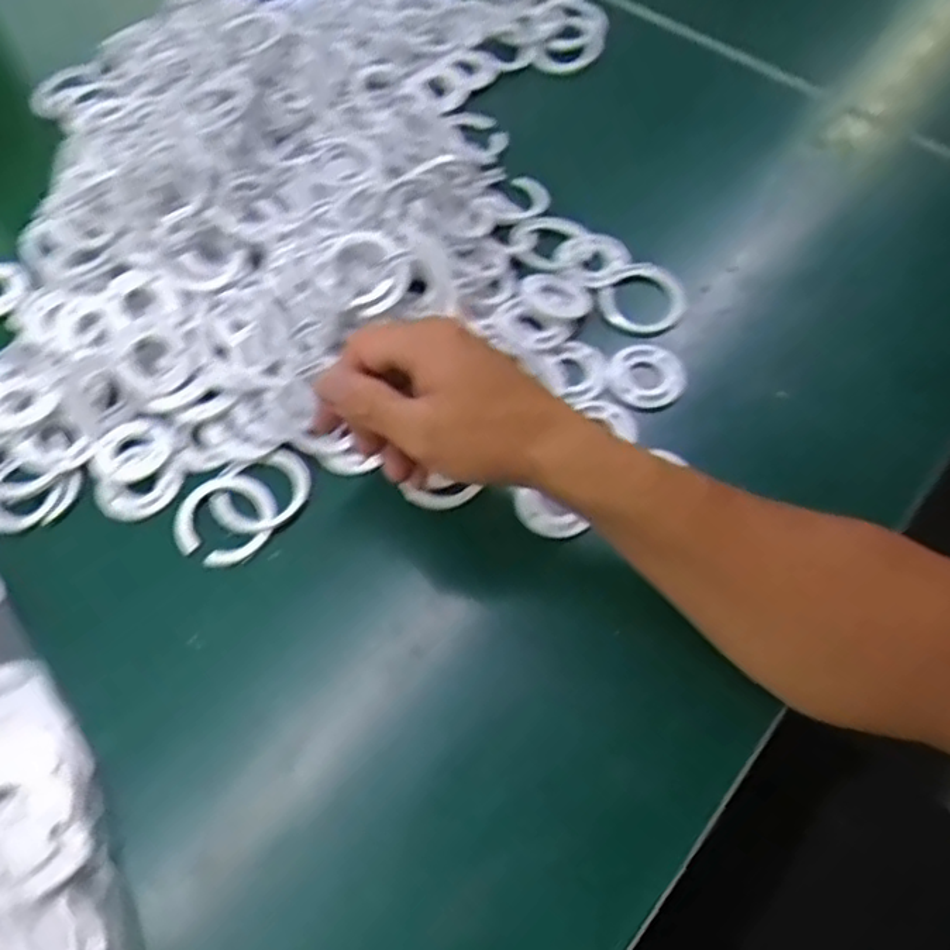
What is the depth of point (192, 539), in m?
0.45
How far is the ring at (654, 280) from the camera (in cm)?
51.4
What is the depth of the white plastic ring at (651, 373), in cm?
48.7
